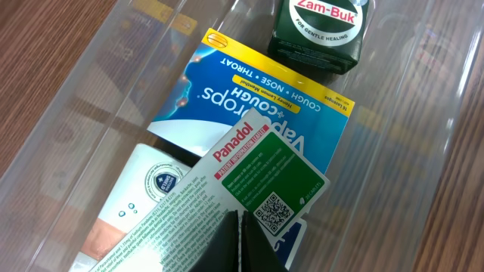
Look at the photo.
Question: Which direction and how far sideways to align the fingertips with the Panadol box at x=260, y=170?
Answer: Right: 0.9 cm.

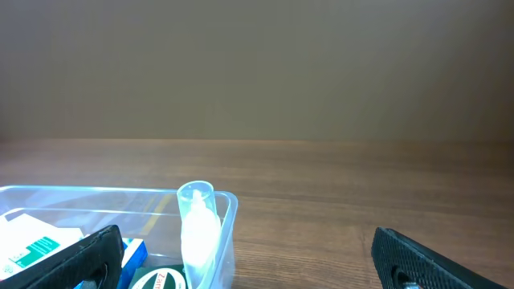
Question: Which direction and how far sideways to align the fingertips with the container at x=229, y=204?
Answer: Left: 2.7 cm.

